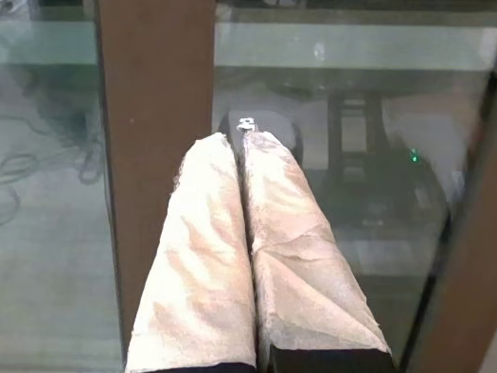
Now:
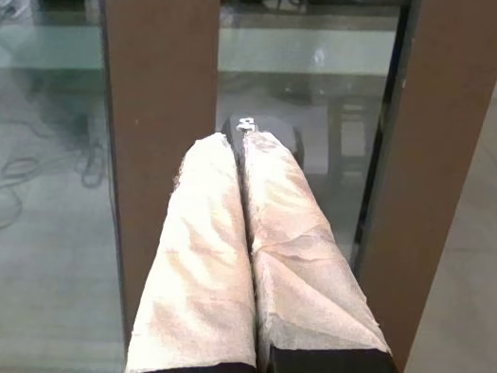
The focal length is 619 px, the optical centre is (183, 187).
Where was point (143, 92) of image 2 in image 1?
[140, 88]
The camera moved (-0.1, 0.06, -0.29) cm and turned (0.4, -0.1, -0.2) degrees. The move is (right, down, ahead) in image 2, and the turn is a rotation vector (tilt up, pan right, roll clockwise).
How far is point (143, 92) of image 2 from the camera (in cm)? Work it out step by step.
In image 1: (140, 88)
Lens distortion: small
Without the rotation = (140, 88) rotated by (-0.4, 0.1, 0.2) degrees = (141, 92)
Shift in x = 141 - 143 = -2 px, too small to triangulate
Depth by eye ≈ 45.0 cm
